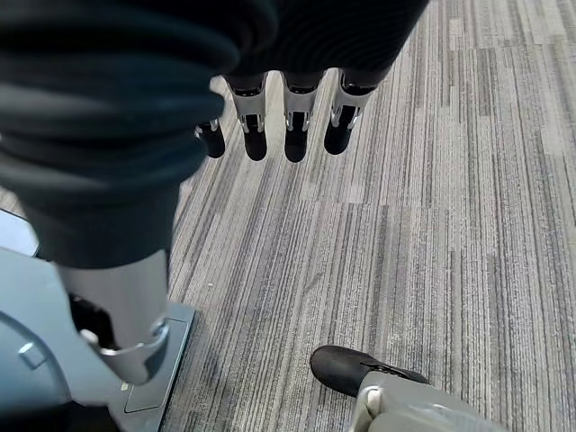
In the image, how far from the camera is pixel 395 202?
570 millimetres

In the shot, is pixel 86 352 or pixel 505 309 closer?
pixel 86 352

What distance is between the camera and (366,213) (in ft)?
1.870

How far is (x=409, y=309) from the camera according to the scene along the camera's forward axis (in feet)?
1.584

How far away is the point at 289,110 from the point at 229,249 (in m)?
0.493

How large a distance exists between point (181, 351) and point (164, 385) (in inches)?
2.18

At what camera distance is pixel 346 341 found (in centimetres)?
47.9

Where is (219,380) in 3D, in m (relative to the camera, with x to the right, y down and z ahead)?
(-0.096, 0.262, 0.491)

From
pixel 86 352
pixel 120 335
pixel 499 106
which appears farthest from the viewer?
pixel 499 106

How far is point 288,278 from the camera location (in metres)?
0.542

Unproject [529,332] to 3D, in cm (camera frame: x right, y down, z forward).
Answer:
(38.8, 15.8, 42.9)

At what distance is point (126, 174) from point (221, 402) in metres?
0.528

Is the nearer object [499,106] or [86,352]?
[86,352]

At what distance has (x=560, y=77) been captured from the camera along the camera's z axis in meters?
0.607

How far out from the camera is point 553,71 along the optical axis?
0.617m

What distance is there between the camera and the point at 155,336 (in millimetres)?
68

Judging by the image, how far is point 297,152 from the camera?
187 mm

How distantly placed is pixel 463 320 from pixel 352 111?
487 mm

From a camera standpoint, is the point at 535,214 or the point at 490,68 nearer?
the point at 535,214

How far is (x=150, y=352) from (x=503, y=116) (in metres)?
0.792

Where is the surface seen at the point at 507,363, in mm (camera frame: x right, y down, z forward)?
(347, 200, 420)

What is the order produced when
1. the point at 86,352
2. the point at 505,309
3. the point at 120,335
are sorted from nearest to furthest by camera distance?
the point at 120,335, the point at 86,352, the point at 505,309

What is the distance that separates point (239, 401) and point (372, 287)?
11.71 inches
